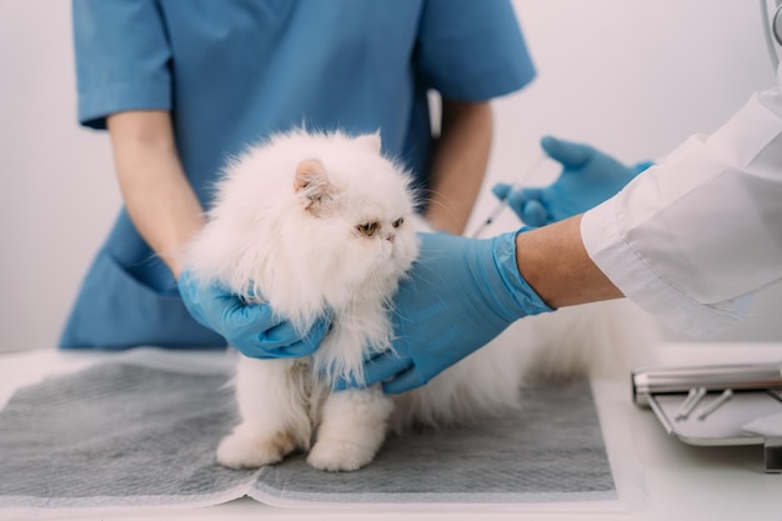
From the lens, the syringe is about 119.1 cm away.
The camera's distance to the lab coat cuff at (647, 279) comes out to 86.7 cm.
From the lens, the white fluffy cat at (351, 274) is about 89.3 cm away.
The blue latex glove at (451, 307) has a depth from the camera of 96.8 cm.
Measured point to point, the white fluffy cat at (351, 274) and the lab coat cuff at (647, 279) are 22.8 cm apart.
